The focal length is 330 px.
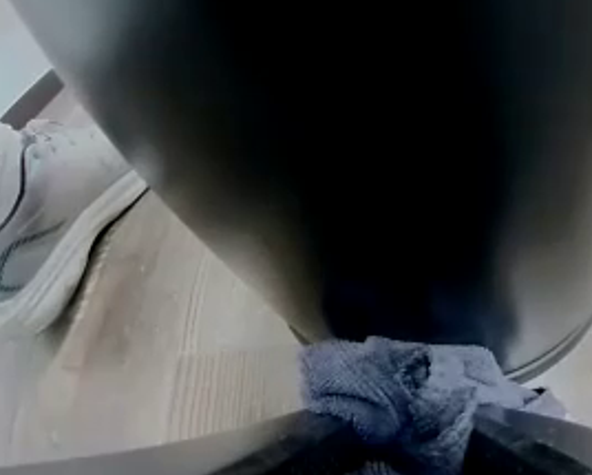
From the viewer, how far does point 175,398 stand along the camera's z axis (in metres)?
0.207

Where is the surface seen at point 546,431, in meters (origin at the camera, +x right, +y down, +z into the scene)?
(0.057, 0.049, 0.058)

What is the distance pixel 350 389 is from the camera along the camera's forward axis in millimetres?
98

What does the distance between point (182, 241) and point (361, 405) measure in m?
0.237

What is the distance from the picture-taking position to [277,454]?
0.233 feet

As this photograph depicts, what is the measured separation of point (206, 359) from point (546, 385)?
0.651 ft

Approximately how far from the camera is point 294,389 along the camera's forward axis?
180mm

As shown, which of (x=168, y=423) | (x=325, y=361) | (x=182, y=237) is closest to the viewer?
(x=325, y=361)

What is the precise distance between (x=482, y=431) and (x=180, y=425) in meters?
0.185

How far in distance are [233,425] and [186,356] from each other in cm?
6.0

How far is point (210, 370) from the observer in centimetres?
20.9

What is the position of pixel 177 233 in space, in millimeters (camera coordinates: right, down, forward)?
(-105, -4, 306)

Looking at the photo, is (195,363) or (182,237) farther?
(182,237)

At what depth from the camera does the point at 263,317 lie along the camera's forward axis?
21.7 cm

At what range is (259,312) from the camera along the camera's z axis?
8.68 inches

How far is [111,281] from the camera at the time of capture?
0.305m

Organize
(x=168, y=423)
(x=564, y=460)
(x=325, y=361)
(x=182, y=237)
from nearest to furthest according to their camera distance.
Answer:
(x=564, y=460)
(x=325, y=361)
(x=168, y=423)
(x=182, y=237)

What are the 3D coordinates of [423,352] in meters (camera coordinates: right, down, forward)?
(0.038, 0.037, 0.096)

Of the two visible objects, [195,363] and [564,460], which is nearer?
[564,460]

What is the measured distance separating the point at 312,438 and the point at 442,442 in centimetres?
3.4

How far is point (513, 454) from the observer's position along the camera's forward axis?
56mm

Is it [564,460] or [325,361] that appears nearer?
[564,460]
